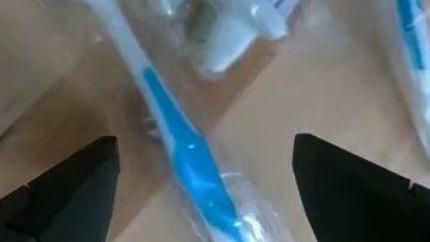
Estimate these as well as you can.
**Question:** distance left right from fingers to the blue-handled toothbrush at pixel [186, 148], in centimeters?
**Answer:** left: 0.8

